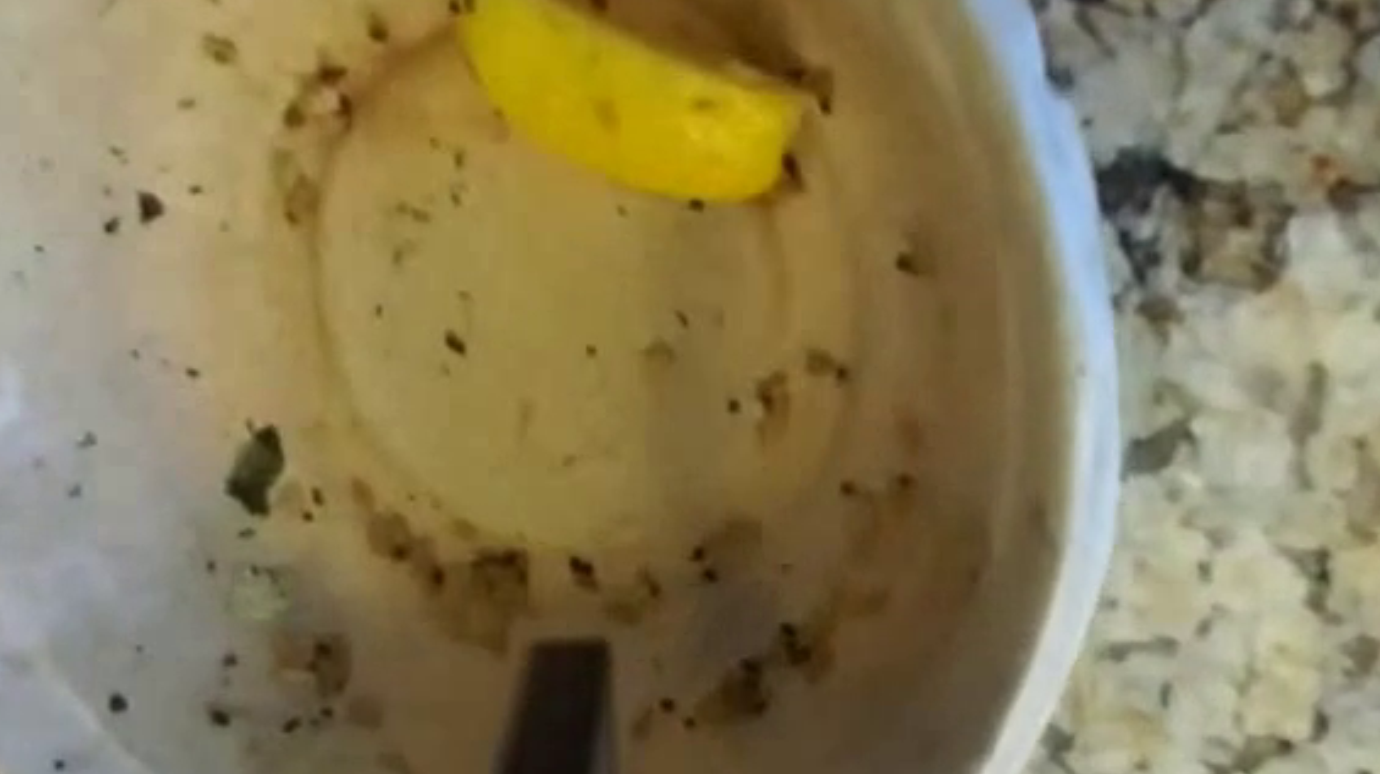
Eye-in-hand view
### How long is the curved yellow wedge, measured along its longest visible side? Reply in plain English.
Probably 5 cm.

### Which has the larger depth value, the curved yellow wedge or the top bowl? Reply in plain English.
The top bowl lies farther out.

### Estimate, in the real 3D scene, the distance from the curved yellow wedge near (628, 101) to the top bowl near (543, 345). Reply in plain English.
5 cm or so.

